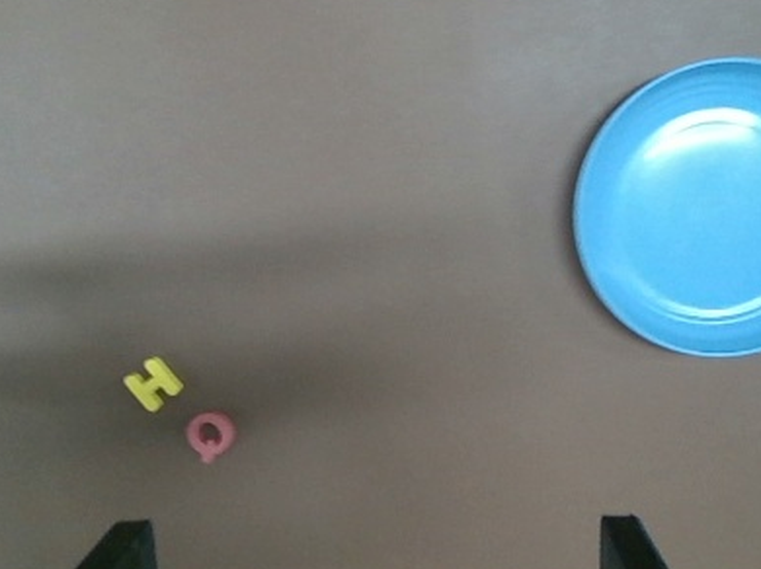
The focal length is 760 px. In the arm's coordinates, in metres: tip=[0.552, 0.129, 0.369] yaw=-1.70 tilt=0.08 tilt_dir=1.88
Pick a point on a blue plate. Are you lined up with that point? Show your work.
Blue plate: at (730, 197)
Where the gripper would land: (447, 260)
Offset right in the image: about 0.193 m
Offset up in the image: about 0.043 m
Image right, in the arm's axes = (cos(yaw), sin(yaw)) = (cos(-1.70), sin(-1.70)) = (-0.129, -0.992)
Image up, in the arm's axes = (-sin(yaw), cos(yaw)) = (0.992, -0.129)
Move = offset right * image right + offset up * image up = 0.193 * (-0.129, -0.992) + 0.043 * (0.992, -0.129) = (0.018, -0.197) m
Goal = tip + move = (0.552, 0.129) + (0.018, -0.197) = (0.570, -0.068) m
Distance to move = sqrt(0.018^2 + (-0.197)^2) = 0.198 m
Lined up (within 0.02 m)? 0.198 >= 0.02, so no
